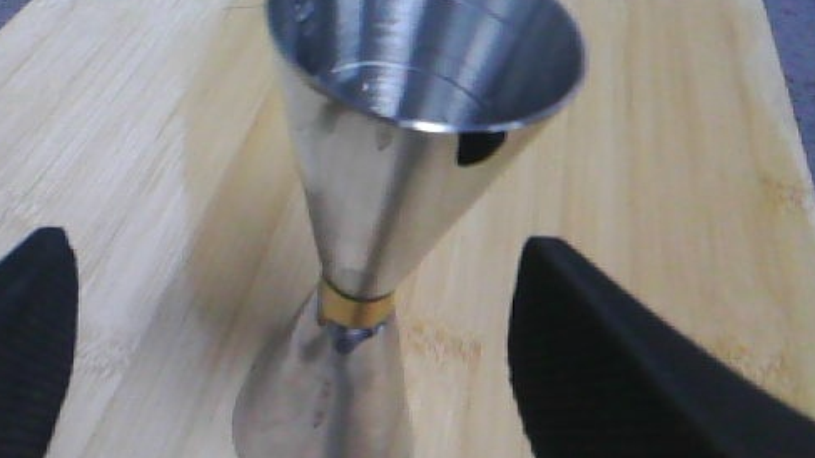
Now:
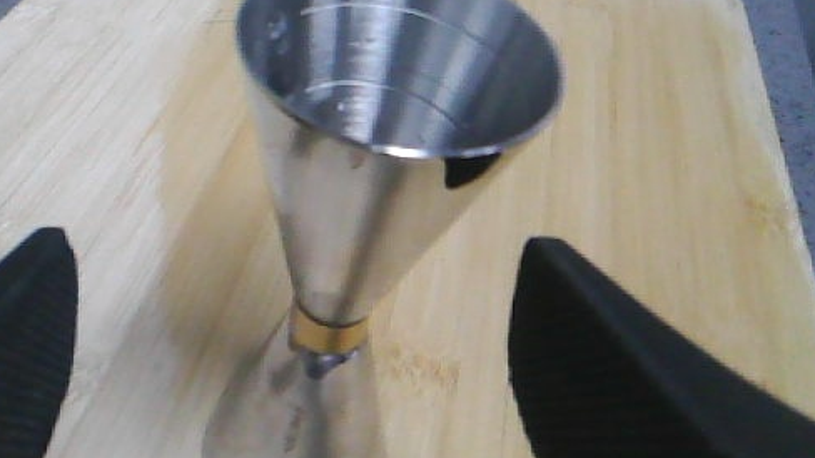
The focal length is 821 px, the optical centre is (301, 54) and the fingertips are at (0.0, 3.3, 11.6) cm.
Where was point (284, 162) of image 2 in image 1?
[314, 141]
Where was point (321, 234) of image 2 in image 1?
[349, 210]
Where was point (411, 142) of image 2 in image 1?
[436, 119]
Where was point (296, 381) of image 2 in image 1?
[324, 355]
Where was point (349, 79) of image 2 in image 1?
[374, 60]
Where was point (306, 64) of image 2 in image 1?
[332, 45]
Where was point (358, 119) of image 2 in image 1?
[383, 99]
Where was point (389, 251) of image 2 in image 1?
[414, 227]
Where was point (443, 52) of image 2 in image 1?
[466, 32]
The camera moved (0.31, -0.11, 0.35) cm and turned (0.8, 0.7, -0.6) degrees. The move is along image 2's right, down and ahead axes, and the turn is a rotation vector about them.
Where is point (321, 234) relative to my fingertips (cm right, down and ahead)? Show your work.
Same point in image 1: (349, 210)
Lens distortion: small, but the shift is too small to rely on once the turn is undone
Estimated depth ≈ 12.3 cm
Right of the camera = (x - centre x) · depth / focal length = (321 - 301) · 12.3 / 821 = 0.3 cm
Down from the camera = (y - centre y) · depth / focal length = (234 - 54) · 12.3 / 821 = 2.7 cm
From the fingertips = (right, down, depth) - fingertips = (0.3, 2.7, 12.3) - (0.0, 3.3, 11.6) = (0.3, -0.6, 0.7) cm
Would the fingertips close on that exact spot? maybe
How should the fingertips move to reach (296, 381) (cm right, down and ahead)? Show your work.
Same point in image 1: (324, 355)
Lens distortion: small
Corrected for the turn = (324, 355) rotated by (-0.8, -0.7, 0.6) degrees = (311, 368)
Shift in x = 311 - 296 = 15 px
Pixels from centre = 311 - 301 = 10 px
Depth = (focal length · move right - pixels from centre · move ahead) / shift = (821 · 0.31 - 10 · 0.35) / 15 = (254.51 - 3.5) / 15 = 251.01 / 15 = 16.7 cm
Right of the camera = (x - centre x) · depth / focal length = (296 - 301) · 16.7 / 821 = -0.1 cm
Down from the camera = (y - centre y) · depth / focal length = (381 - 54) · 16.7 / 821 = 6.7 cm
From the fingertips = (right, down, depth) - fingertips = (-0.1, 6.7, 16.7) - (0.0, 3.3, 11.6) = (-0.1, 3.4, 5.1) cm
Would the fingertips close on that exact spot? no
